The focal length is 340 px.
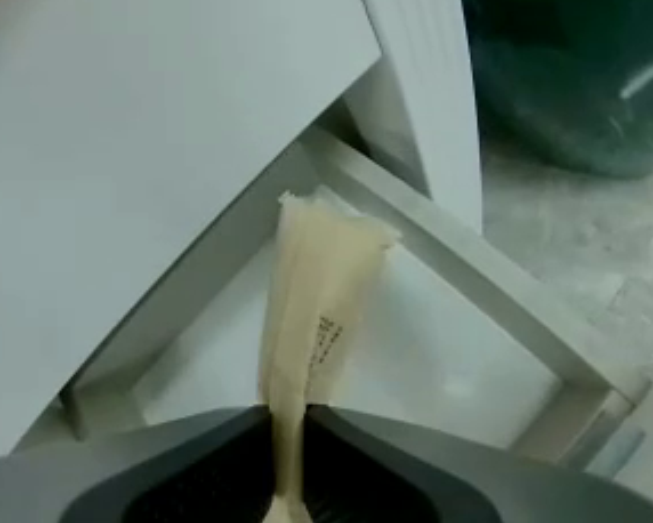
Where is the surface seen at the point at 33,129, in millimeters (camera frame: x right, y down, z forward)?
(-76, -34, 68)

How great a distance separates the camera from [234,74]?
0.318ft

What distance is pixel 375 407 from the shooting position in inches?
7.95

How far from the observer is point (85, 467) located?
61 millimetres

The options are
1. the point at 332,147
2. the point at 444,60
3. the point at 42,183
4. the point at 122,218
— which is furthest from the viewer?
the point at 332,147

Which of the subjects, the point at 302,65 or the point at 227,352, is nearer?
the point at 302,65

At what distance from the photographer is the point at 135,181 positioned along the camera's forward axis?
3.83 inches

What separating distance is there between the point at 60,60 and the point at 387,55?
0.121 metres

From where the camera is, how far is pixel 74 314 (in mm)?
110

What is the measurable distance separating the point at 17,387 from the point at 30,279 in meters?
0.060

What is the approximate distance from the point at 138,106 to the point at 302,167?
143mm

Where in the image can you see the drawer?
(535, 320)

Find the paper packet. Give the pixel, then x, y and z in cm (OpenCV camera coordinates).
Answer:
(318, 288), at (-0.3, 0.9, 11.8)

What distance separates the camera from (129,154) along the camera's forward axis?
90 mm

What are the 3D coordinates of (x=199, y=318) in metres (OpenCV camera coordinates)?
(-0.090, 0.042, 0.235)

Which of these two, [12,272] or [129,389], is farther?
[129,389]

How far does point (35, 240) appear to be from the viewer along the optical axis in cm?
8.5

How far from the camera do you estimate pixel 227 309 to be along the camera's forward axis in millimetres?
234

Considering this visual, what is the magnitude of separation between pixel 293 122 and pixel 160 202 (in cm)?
5.7
